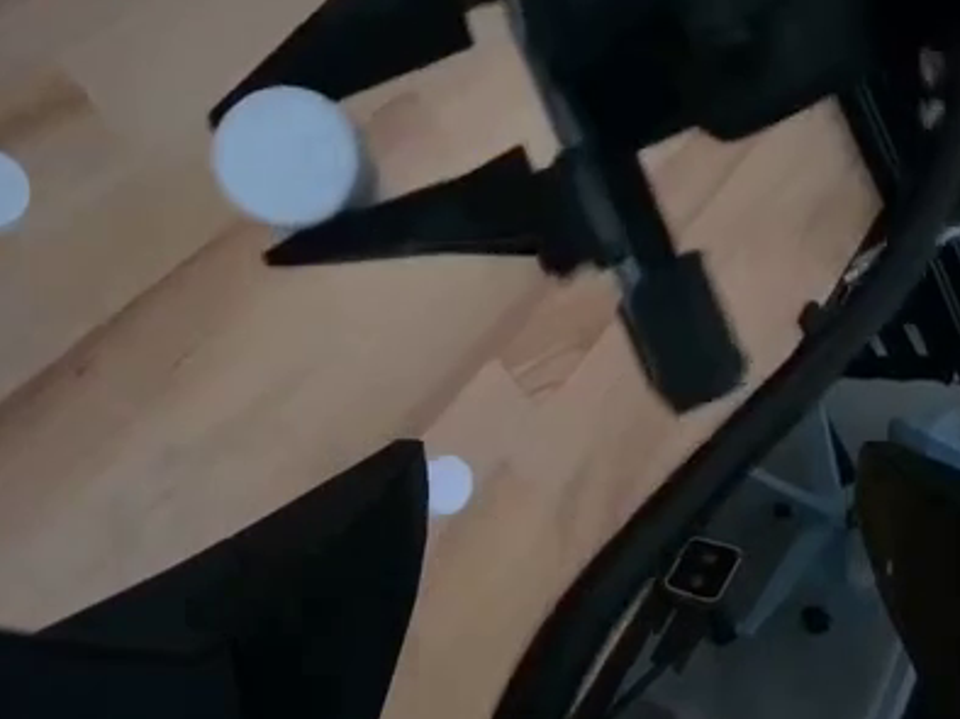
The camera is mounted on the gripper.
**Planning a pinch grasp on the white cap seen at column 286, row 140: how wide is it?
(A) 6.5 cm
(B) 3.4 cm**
B

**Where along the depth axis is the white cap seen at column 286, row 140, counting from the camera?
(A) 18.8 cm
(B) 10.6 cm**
A

